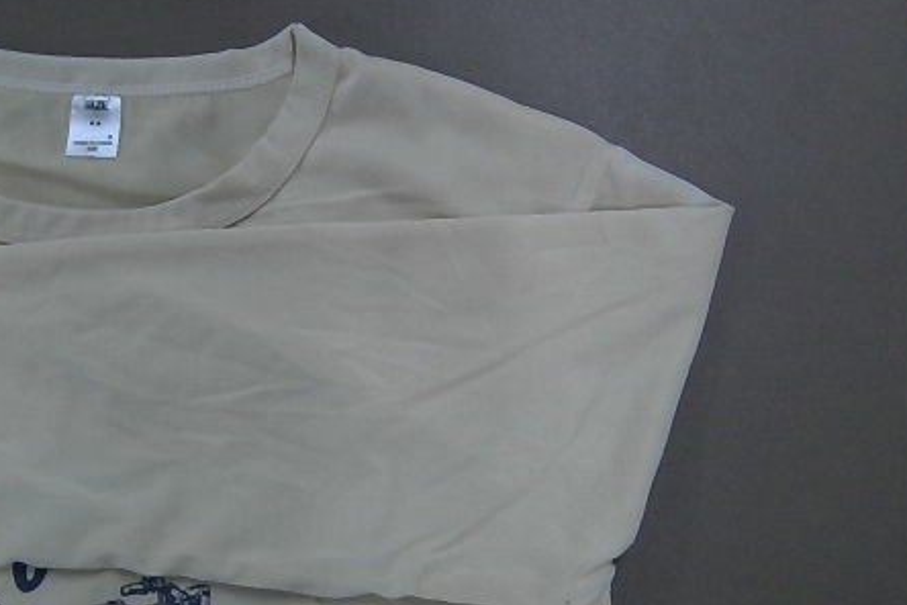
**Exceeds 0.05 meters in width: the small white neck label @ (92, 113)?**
No

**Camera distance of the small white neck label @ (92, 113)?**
About 15 inches

